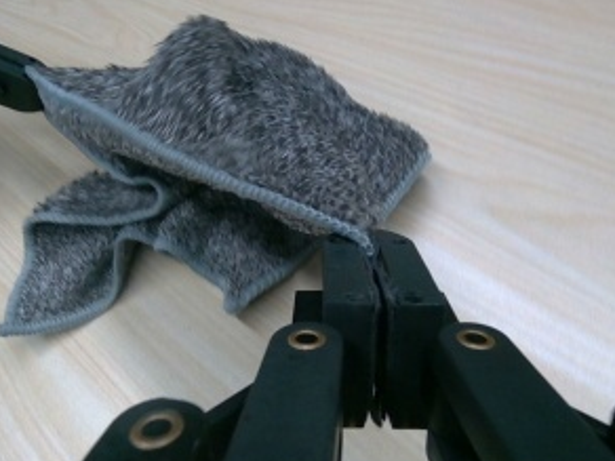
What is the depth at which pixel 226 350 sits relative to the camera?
7.54 inches

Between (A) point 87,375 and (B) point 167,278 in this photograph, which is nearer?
(A) point 87,375

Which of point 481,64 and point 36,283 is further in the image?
point 481,64

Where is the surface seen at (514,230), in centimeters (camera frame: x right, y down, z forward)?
(9.4, 0.0, 20.4)

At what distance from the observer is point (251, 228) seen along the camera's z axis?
0.682 feet

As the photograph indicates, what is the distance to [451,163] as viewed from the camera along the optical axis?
234 millimetres

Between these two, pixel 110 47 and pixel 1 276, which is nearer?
pixel 1 276

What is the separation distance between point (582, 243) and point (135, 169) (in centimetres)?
20.7

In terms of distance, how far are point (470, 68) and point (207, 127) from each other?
0.579ft

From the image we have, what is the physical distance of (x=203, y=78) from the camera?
0.637 feet

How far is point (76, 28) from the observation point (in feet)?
1.268

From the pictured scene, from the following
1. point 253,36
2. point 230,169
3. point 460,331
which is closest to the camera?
point 460,331

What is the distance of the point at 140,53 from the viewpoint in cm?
34.4

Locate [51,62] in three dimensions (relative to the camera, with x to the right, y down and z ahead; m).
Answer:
(-0.196, -0.129, 0.357)

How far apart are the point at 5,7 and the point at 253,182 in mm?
418

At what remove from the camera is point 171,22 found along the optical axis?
0.365 m

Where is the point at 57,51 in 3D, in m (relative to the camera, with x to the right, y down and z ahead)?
(-0.196, -0.141, 0.367)

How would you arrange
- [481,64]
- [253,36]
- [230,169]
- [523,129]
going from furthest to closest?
[253,36], [481,64], [523,129], [230,169]

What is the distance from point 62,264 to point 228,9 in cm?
24.8

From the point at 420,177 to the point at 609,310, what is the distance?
102 mm

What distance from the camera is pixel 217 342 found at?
0.639 feet

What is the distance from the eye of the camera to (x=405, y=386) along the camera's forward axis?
79mm

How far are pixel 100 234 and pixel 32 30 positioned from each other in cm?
28.3
